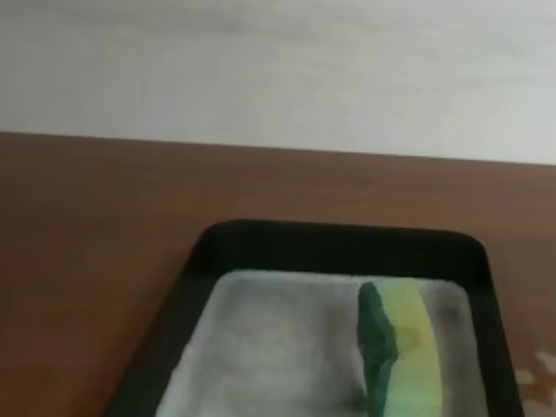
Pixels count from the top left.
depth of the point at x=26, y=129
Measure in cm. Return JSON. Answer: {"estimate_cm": 67.7}
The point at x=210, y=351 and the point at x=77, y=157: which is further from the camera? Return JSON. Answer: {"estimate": "point at x=77, y=157"}
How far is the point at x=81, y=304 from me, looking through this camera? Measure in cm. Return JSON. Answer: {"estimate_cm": 41.1}
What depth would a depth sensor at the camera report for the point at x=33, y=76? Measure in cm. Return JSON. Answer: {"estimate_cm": 64.6}
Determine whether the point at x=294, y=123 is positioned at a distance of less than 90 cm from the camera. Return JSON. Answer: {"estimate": true}
